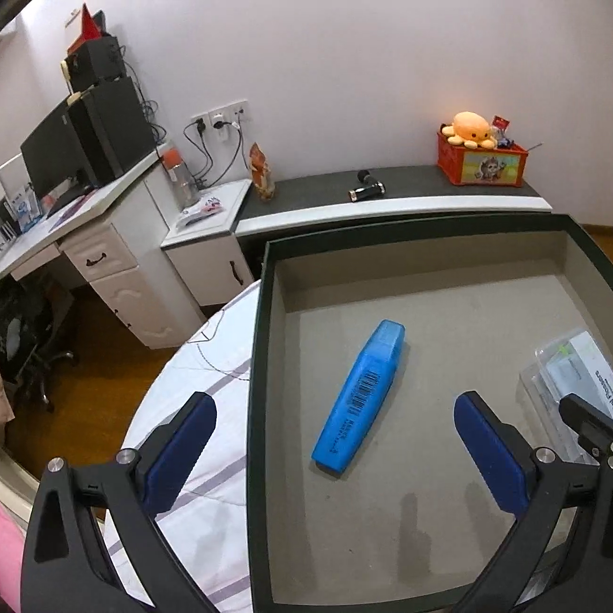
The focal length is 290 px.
How wide must the gripper open to fit around the blue highlighter? Answer in mm. Format: JSON

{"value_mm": 26}

